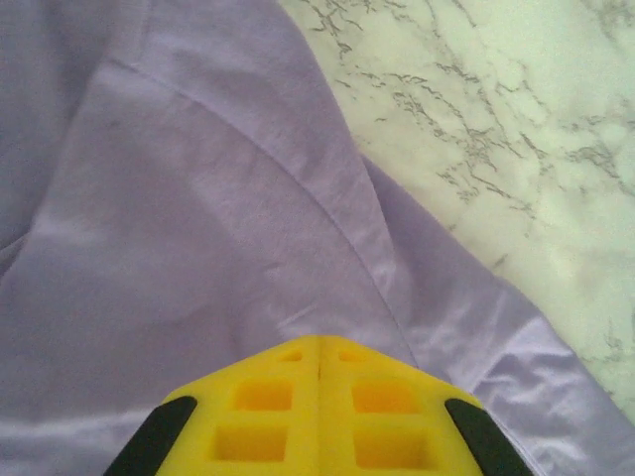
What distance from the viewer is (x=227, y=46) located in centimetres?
12.7

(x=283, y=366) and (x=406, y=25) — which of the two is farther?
(x=406, y=25)

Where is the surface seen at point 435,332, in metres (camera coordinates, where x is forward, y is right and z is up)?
(0.158, 0.049, -0.039)

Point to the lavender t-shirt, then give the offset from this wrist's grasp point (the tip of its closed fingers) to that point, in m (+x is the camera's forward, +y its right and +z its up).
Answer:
(198,228), offset (0.041, -0.042, 0.032)

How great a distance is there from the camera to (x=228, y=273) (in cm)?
14.1

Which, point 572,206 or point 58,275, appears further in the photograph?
point 572,206

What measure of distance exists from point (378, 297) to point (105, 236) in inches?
3.89

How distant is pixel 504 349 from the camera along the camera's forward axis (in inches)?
6.81

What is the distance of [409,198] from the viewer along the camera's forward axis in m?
0.16

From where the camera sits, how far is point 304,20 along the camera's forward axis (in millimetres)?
139

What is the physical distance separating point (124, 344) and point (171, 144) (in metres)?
0.07

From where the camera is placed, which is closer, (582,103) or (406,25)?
(406,25)

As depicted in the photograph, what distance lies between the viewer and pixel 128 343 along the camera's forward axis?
0.13 meters

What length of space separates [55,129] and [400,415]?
12.6 centimetres

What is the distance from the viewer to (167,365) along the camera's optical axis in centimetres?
13.6

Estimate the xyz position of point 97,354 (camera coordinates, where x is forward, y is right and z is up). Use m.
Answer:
(0.128, -0.073, -0.039)

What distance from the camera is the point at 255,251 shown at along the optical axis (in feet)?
0.46

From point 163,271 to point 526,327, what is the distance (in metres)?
0.16
